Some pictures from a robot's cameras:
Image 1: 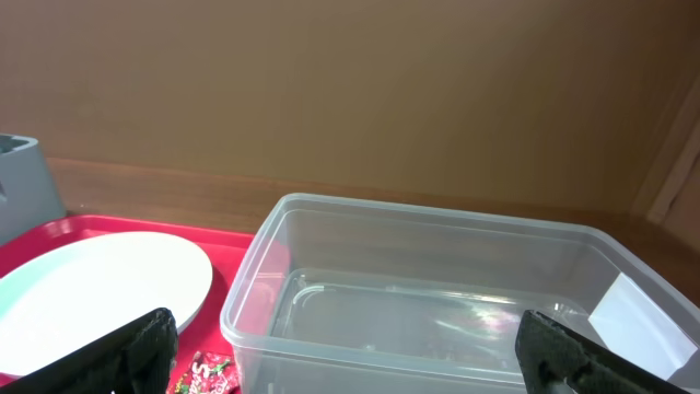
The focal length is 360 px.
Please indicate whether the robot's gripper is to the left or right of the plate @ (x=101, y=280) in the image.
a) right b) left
a
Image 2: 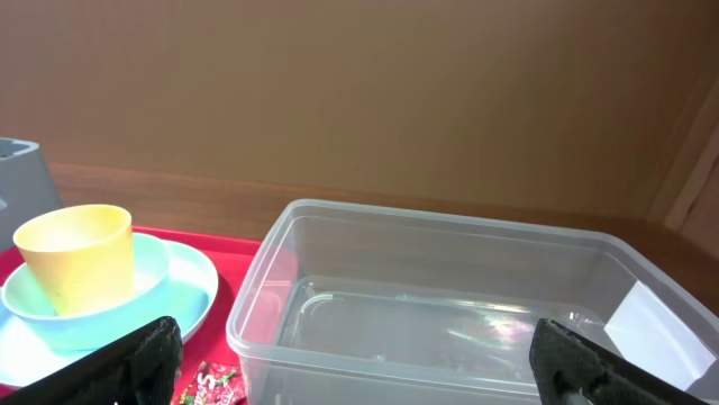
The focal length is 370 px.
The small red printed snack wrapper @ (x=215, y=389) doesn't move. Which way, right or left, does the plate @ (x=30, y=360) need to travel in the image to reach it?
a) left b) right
b
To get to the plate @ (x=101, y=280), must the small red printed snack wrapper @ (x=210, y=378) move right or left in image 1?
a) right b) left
b
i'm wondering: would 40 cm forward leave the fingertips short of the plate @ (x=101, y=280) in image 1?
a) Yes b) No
b
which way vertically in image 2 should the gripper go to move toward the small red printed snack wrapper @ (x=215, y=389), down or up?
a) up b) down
b
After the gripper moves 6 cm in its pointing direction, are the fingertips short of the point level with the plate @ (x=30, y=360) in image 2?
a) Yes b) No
a
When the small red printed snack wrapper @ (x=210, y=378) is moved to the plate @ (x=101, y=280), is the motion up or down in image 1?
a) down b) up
b
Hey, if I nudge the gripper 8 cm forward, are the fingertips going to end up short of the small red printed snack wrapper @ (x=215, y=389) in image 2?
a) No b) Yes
b
